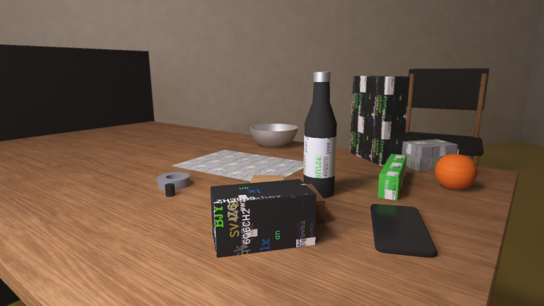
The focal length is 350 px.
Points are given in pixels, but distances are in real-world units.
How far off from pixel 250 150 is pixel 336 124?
1.491 ft

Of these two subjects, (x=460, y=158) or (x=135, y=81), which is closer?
(x=460, y=158)

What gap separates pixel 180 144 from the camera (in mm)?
1129

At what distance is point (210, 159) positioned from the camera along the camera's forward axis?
940 mm

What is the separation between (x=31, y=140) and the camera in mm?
1211

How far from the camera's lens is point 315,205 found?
46.2 centimetres

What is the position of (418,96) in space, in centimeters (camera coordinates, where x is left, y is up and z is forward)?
(-90.1, 34.9, 212.6)

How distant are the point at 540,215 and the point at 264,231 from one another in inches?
89.53

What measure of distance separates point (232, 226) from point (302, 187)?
0.112 m

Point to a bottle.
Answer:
[320, 139]

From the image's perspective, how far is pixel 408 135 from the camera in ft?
6.800

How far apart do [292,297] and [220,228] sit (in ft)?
0.409

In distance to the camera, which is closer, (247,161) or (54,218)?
(54,218)

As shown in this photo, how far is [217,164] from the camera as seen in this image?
2.923ft

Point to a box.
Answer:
(426, 153)

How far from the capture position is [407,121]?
2.175 meters

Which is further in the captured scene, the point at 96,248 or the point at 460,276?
the point at 96,248

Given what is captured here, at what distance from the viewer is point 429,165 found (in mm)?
820

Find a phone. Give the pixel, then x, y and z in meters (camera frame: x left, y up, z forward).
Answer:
(401, 231), at (-0.185, -0.113, 0.497)

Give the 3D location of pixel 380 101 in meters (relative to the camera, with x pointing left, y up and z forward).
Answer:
(-0.266, 0.127, 0.849)
